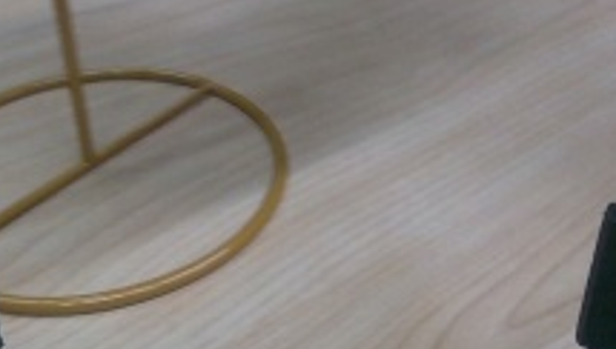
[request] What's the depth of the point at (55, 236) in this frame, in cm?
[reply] Depth: 21.8 centimetres.
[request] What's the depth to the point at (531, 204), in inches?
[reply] The camera is 9.7 inches from the point at (531, 204).
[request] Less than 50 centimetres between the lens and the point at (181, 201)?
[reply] Yes.
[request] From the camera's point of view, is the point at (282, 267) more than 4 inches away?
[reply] Yes.
